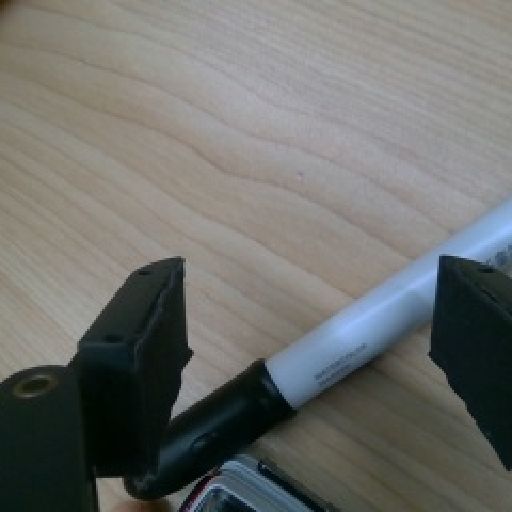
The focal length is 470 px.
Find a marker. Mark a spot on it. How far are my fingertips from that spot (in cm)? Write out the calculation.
Where the fingertips would meet: at (306, 283), depth ≈ 11.2 cm
Marker: at (259, 400), depth ≈ 11.5 cm
Forward = object depth − fingertip depth = 11.5 − 11.2 = 0.3 cm
Right of the fingertips ≈ -1.2 cm
Down from the fingertips ≈ 2.9 cm
Total distance = √(forward² + right² + down²) = √(0.3² + (-1.2)² + 2.9²) = 3.2 cm
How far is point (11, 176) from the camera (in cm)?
15.8
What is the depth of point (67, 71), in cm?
16.5
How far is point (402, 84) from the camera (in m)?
0.14
